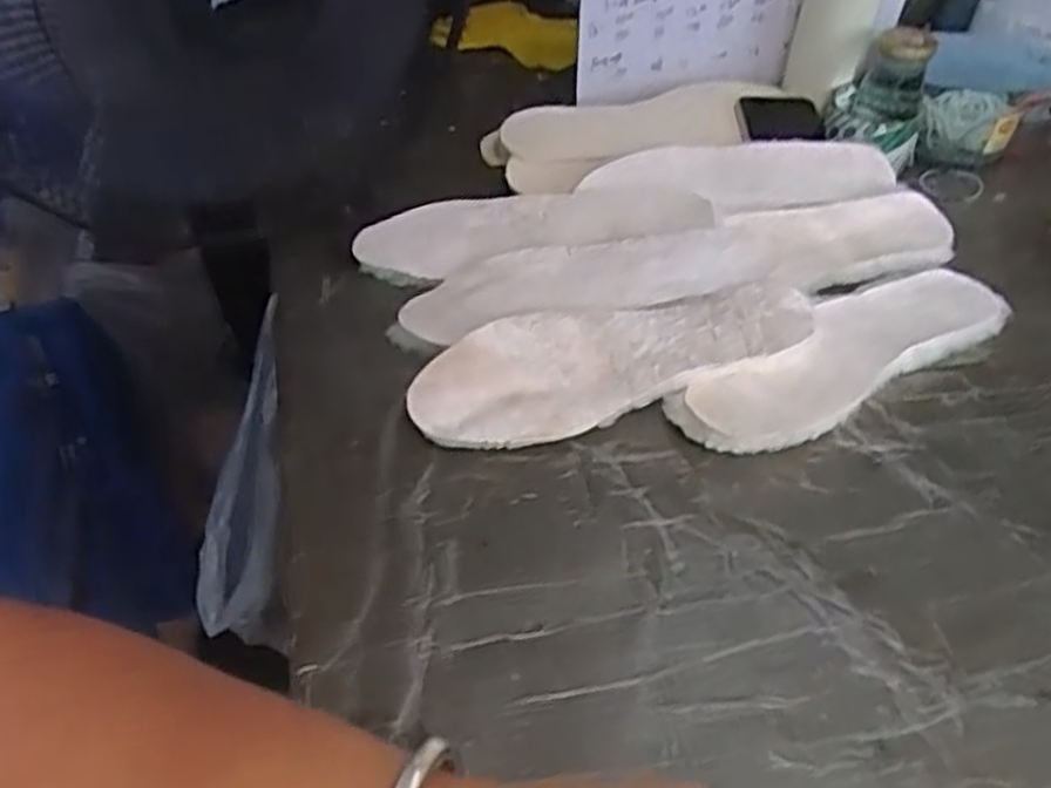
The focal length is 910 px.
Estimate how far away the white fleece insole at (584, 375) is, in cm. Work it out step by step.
Endpoints: (406, 396), (813, 329)
Real size: about 27.8 cm
Size in the image = sqrt((813 - 406)^2 + (396 - 329)^2) = 412 px
Distance = focal length * real size / size in the image = 910 * 27.8 / 412 = 61.4 cm
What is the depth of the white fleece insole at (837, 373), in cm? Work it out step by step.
Endpoints: (694, 442), (975, 280)
Real size: about 22.6 cm
Size in the image = sqrt((975 - 694)^2 + (442 - 280)^2) = 324 px
Distance = focal length * real size / size in the image = 910 * 22.6 / 324 = 63.5 cm
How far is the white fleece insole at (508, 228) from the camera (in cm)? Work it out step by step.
Endpoints: (357, 260), (693, 193)
Real size: about 27.0 cm
Size in the image = sqrt((693 - 357)^2 + (260 - 193)^2) = 343 px
Distance = focal length * real size / size in the image = 910 * 27.0 / 343 = 71.6 cm
